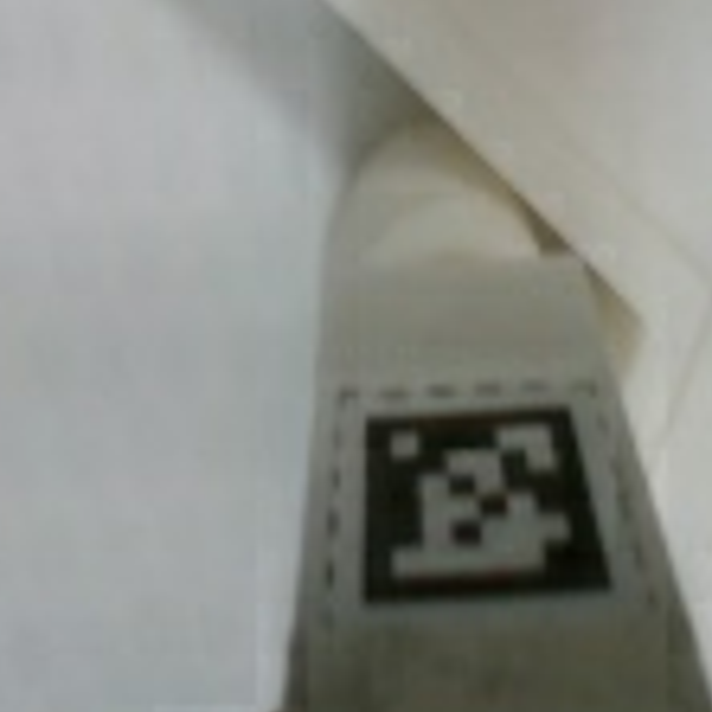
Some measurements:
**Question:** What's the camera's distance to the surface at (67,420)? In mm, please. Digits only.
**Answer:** 159

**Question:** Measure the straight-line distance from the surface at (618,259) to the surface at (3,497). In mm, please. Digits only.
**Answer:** 96

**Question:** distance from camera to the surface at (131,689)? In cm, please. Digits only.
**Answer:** 16.8

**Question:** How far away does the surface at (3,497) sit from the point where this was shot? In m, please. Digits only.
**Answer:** 0.161

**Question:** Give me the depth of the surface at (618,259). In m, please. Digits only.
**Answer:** 0.128

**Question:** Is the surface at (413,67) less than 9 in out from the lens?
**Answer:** yes

